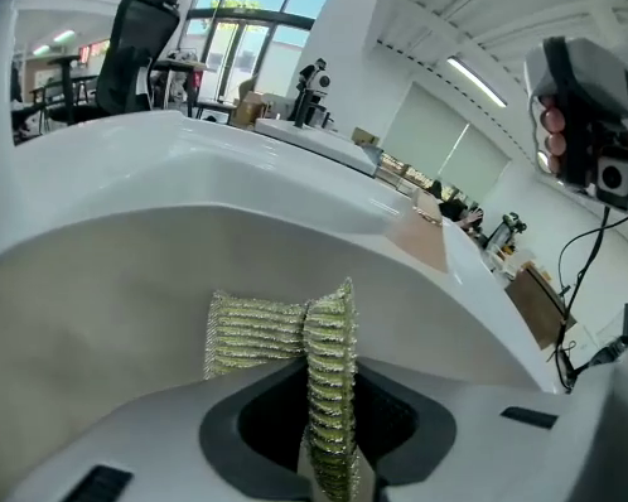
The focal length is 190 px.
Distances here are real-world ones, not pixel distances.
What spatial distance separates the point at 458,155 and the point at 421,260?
207.57 inches

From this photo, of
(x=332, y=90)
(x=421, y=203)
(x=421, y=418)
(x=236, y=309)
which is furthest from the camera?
(x=332, y=90)

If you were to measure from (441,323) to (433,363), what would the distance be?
0.03 m

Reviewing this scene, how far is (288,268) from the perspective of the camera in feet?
0.31

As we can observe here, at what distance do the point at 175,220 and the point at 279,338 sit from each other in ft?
0.27

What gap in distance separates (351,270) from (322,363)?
50 millimetres

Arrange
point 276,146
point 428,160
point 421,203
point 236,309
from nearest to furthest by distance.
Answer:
point 236,309 → point 421,203 → point 276,146 → point 428,160

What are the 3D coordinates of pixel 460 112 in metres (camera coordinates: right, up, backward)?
(3.188, 3.161, -3.050)

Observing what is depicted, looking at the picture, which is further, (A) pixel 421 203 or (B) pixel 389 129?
(B) pixel 389 129

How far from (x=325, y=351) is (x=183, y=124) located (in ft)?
0.97

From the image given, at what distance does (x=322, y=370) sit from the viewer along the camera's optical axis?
8.4cm

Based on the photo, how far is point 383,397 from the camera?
6.3cm

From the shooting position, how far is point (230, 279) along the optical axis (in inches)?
4.20

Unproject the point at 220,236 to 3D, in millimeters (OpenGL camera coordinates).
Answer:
(-45, 7, -87)

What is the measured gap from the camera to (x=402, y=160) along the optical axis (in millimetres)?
3894

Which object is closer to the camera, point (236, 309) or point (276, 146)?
point (236, 309)

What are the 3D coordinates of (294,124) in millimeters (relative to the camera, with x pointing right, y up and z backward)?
(-92, 569, -773)

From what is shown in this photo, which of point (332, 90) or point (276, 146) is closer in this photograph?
point (276, 146)

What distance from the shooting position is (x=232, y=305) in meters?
0.11

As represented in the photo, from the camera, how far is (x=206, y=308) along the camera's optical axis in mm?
106

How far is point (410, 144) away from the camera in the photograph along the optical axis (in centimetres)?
367.3

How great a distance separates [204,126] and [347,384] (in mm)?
302

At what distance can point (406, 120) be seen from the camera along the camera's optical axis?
339.7cm
